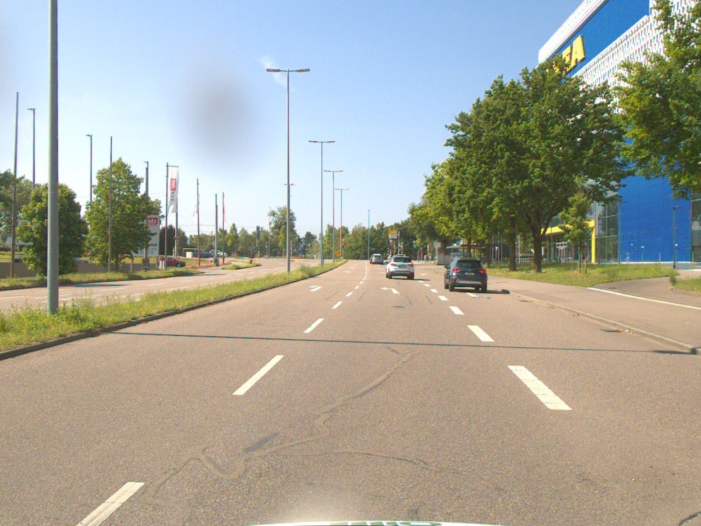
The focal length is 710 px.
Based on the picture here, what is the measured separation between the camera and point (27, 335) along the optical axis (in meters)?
10.7

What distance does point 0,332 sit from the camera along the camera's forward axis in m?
11.2

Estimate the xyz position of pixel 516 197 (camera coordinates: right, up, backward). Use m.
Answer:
(12.80, 4.82, -54.57)

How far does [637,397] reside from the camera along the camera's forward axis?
812 cm

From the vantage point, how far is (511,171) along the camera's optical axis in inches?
1984

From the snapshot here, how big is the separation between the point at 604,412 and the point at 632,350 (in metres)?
5.58

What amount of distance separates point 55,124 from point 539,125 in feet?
144

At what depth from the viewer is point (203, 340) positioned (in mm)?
12162

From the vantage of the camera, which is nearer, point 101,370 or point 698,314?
point 101,370

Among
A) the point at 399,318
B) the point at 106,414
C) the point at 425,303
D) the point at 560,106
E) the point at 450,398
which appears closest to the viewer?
the point at 106,414

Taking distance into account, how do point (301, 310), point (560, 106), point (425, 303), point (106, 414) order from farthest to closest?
point (560, 106)
point (425, 303)
point (301, 310)
point (106, 414)

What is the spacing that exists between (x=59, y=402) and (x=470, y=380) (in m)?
4.89

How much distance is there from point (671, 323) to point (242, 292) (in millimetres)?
14130

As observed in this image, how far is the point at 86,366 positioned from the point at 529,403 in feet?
18.3

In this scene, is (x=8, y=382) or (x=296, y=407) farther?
(x=8, y=382)

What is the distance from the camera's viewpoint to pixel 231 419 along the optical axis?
267 inches

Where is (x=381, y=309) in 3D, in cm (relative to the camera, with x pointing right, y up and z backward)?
(87, -123, -1980)

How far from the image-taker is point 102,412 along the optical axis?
669 centimetres

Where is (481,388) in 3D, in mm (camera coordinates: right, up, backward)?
(1542, -1412, -8354)

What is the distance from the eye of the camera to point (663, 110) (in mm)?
28044

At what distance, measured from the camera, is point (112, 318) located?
13.8 m

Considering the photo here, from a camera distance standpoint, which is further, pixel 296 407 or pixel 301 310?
pixel 301 310

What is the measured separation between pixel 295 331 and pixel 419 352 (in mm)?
3392
